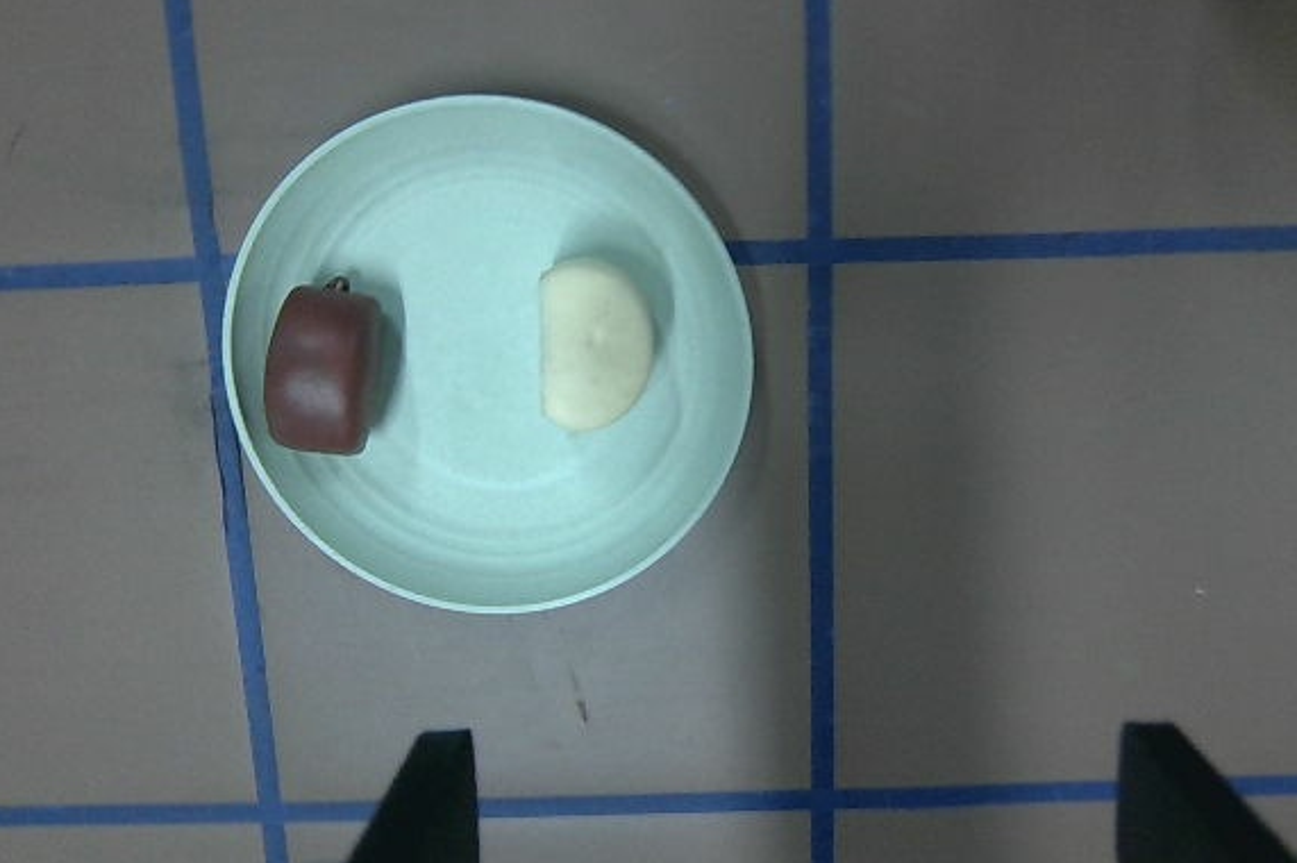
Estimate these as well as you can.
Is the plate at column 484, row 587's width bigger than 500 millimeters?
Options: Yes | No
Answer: No
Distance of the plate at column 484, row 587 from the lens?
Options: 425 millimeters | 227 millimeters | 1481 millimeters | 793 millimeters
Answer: 425 millimeters
